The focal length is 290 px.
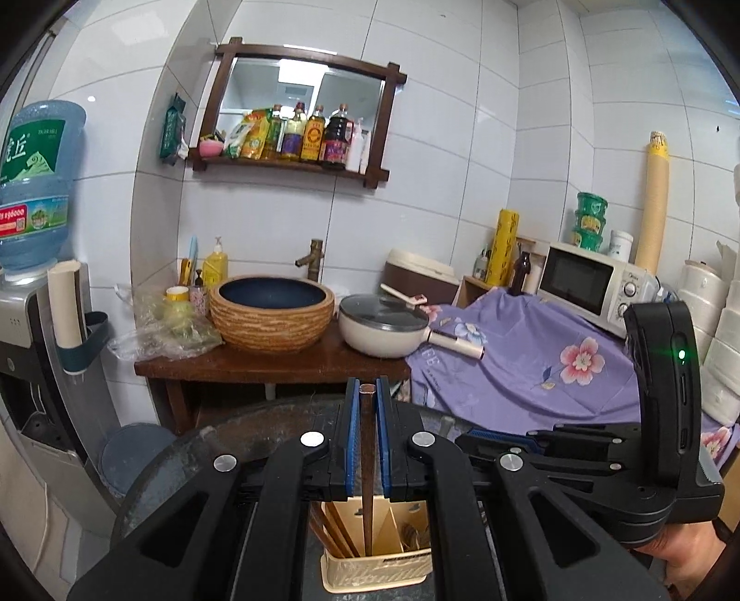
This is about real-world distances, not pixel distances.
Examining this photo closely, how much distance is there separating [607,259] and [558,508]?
1058mm

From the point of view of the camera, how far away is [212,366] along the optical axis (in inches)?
25.05

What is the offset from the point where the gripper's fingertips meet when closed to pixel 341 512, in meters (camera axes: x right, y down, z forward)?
(-0.028, 0.164, 0.100)

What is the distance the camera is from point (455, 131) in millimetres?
1068

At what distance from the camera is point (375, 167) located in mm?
987

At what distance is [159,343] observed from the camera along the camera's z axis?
60.9 centimetres

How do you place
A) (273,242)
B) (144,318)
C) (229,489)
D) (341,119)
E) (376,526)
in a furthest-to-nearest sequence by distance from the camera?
1. (273,242)
2. (341,119)
3. (144,318)
4. (376,526)
5. (229,489)

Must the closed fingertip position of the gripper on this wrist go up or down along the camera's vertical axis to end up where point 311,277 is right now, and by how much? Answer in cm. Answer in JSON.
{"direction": "up", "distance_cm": 16.5}

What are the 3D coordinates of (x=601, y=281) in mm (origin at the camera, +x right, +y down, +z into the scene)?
(811, -109, 745)

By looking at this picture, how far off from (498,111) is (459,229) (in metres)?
0.711

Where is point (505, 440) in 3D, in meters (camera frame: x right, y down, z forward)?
(0.084, 0.079, 0.149)

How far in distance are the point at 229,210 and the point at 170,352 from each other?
1.854 feet

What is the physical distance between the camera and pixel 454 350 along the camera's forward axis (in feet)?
2.712

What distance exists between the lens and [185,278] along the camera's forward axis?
866 millimetres

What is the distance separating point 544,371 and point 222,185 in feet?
4.288

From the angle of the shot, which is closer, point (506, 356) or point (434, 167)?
point (506, 356)

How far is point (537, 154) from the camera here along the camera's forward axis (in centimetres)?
105.8

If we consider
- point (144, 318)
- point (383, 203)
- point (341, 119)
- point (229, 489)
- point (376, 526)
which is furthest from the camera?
point (383, 203)

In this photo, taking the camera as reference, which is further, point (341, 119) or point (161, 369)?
point (341, 119)

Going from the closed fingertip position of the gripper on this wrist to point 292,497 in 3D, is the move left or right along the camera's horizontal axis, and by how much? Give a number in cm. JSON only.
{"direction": "left", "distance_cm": 1.8}

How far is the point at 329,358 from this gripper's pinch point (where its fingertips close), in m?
0.672

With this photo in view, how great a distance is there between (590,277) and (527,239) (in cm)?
38.1

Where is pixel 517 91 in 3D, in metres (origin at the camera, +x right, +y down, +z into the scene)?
(0.828, -1.237, 1.060)

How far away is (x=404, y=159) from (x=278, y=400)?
3.341ft

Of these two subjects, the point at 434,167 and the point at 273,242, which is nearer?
the point at 273,242

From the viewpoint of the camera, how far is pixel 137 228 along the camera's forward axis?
1.722 feet

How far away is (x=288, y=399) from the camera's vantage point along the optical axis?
0.590 meters
